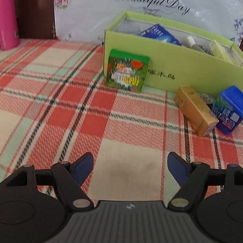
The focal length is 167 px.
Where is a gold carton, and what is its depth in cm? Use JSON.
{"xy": [196, 109], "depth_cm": 22.6}
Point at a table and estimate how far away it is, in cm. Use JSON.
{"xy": [132, 137], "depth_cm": 21.5}
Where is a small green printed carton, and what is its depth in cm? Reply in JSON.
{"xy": [126, 70], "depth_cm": 24.5}
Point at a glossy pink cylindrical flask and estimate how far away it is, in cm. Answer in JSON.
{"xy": [6, 16], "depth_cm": 28.8}
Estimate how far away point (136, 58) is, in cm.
23.2
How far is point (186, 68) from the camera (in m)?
0.246
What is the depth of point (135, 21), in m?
0.341
